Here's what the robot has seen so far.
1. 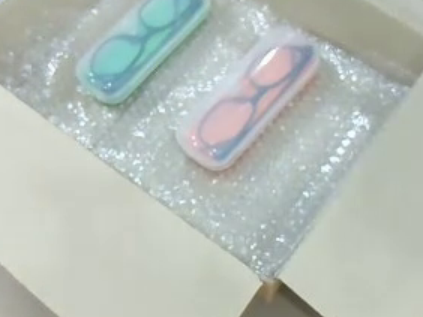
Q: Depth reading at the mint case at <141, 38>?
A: 53.0 cm
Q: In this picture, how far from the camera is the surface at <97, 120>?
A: 52.9 cm
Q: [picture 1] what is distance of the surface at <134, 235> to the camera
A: 40.1 cm
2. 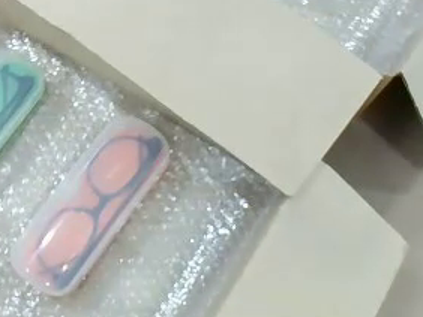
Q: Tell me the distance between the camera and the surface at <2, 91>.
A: 44.6 cm
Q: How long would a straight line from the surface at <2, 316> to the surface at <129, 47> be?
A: 24.8 cm
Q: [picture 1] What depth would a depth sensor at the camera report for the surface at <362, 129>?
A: 49.3 cm
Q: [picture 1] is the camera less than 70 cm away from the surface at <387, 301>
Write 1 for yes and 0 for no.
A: 1
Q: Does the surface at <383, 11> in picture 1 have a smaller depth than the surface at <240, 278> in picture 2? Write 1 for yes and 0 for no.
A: 0
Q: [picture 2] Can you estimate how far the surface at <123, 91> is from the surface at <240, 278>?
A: 21.9 cm
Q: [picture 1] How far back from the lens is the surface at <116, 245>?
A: 40.6 cm
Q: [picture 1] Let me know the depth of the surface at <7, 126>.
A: 45.0 cm
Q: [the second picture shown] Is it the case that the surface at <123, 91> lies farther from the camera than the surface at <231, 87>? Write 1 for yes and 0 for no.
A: 1
